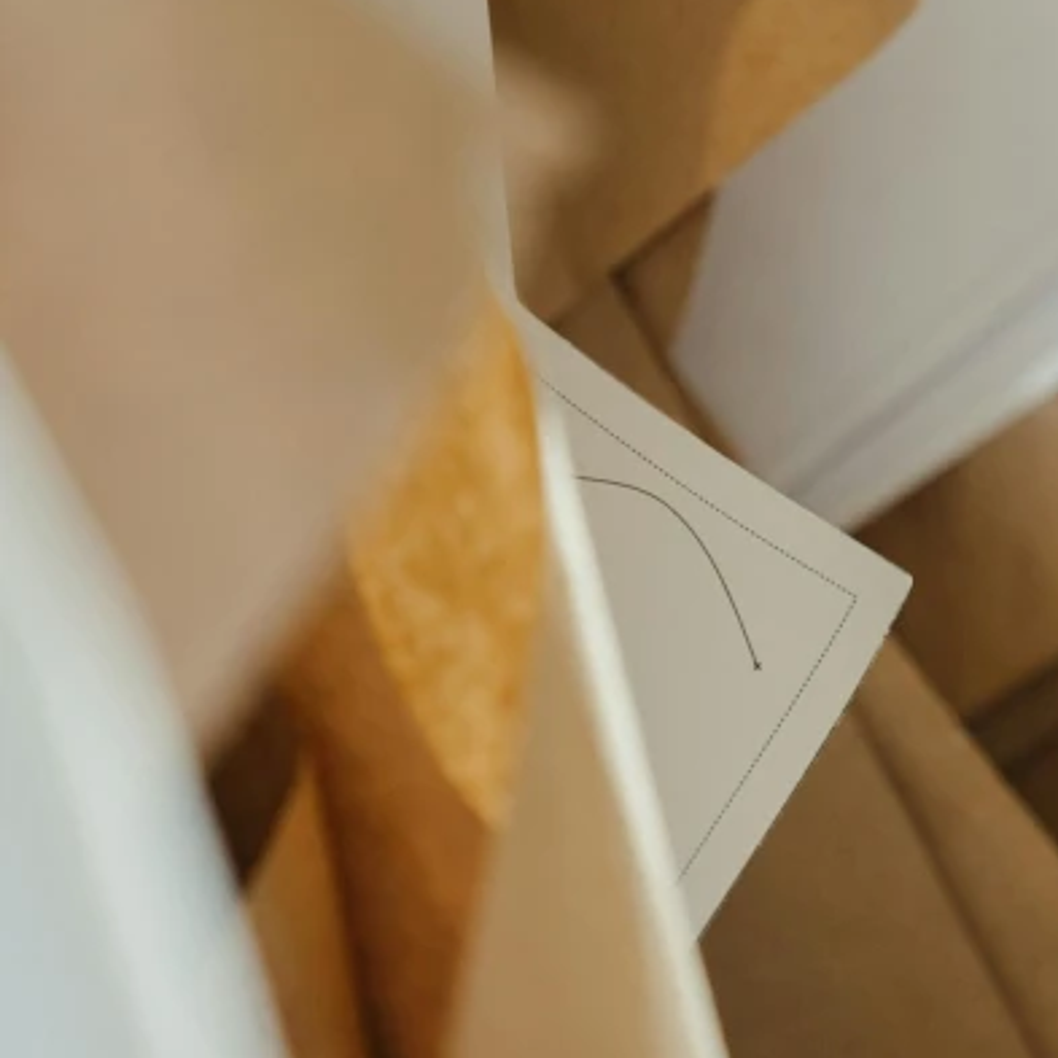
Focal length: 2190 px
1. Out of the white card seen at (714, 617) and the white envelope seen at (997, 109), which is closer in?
white card
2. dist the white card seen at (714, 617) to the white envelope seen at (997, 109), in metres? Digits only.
0.191
